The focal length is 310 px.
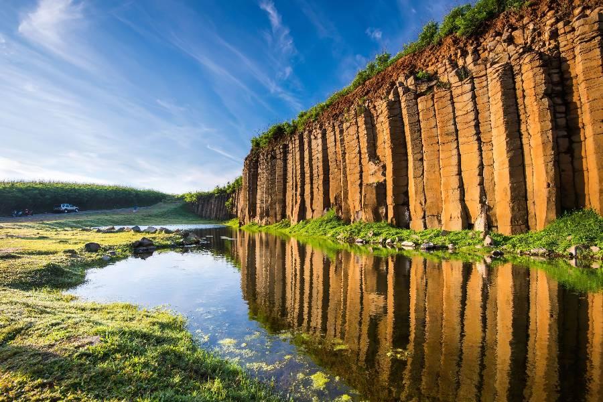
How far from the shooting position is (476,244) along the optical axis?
18891 millimetres

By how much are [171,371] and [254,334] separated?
266 centimetres

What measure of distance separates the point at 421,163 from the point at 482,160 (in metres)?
5.20

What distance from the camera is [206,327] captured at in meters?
8.00

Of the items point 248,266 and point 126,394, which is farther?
point 248,266

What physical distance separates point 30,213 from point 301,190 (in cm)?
6205

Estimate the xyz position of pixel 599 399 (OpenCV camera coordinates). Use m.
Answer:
(4.10, 2.73, 4.21)

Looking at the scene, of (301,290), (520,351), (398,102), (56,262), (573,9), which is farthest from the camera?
(398,102)

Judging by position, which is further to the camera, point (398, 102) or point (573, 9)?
point (398, 102)

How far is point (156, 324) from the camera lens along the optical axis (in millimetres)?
7484

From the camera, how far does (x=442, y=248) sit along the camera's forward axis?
1989 cm

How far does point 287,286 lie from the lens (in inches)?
474

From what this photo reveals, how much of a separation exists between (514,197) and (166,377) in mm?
20463

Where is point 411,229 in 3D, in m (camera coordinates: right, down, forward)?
(8.90, 2.31, 24.89)

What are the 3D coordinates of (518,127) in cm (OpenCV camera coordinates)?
(1348, -456, 1906)

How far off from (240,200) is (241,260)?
2131 inches

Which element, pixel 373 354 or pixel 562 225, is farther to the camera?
pixel 562 225

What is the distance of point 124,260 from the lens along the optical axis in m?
18.7

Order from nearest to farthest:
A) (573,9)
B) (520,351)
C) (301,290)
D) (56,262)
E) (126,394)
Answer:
1. (126,394)
2. (520,351)
3. (301,290)
4. (56,262)
5. (573,9)

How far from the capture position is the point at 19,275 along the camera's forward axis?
11672mm

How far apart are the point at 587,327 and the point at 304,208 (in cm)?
3728

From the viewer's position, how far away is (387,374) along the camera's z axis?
205 inches

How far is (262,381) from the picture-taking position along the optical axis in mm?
5266
